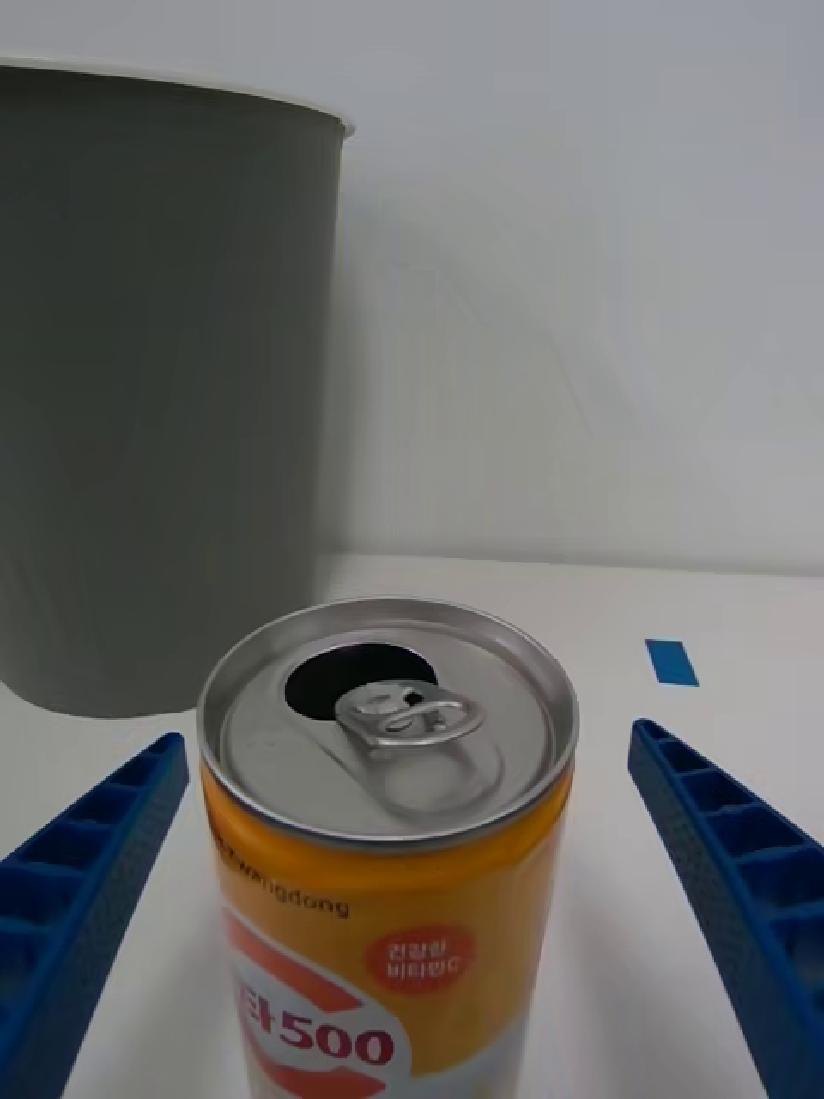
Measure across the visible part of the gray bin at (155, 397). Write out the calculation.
Real span ≈ 22.9 cm
Edge pixels: (126, 716), (175, 84)
Apparent span = √((175 − 126)² + (716 − 84)²) = 634 px
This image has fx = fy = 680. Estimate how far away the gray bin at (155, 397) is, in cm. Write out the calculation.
Depth = focal length × real span ÷ apparent span = 680 × 22.9 ÷ 634 = 24.6 cm
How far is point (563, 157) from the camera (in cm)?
33.9
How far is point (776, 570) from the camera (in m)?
0.426
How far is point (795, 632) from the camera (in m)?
0.358
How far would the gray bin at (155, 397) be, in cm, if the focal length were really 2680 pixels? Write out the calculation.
Depth = focal length × real span ÷ apparent span = 2680 × 22.9 ÷ 634 = 96.8 cm
